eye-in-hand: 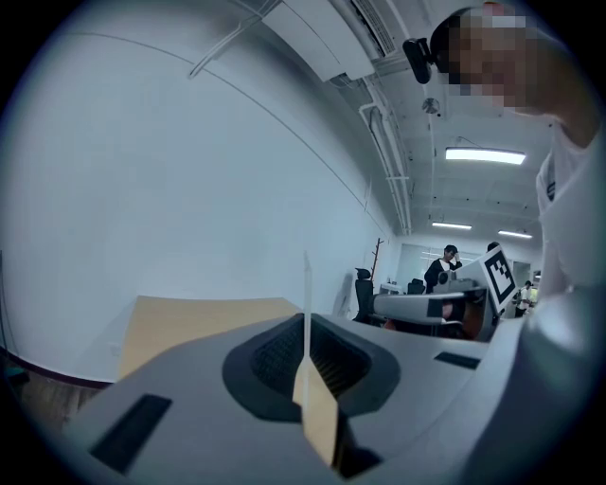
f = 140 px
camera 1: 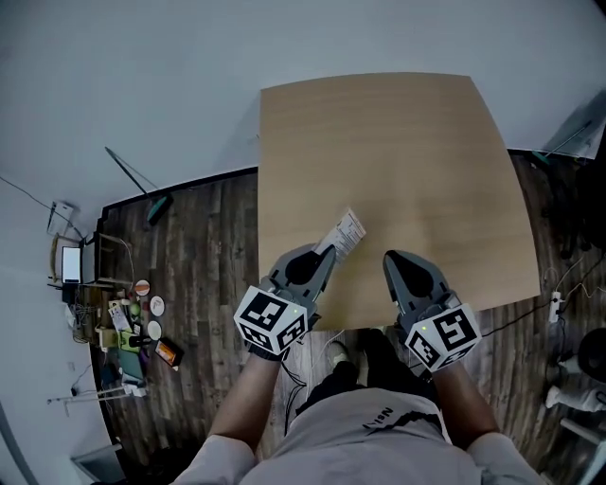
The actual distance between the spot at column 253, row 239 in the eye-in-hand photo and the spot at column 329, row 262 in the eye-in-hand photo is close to 0.97 meters.
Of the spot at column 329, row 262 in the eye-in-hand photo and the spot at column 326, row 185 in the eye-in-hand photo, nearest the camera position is the spot at column 326, row 185 in the eye-in-hand photo.
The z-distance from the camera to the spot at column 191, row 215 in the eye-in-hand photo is 0.61 meters.
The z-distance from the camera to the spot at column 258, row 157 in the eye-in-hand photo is 0.84 meters.
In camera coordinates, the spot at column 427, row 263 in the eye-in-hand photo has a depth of 3.78 meters.
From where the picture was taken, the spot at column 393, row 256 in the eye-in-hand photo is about 4.47 meters away.
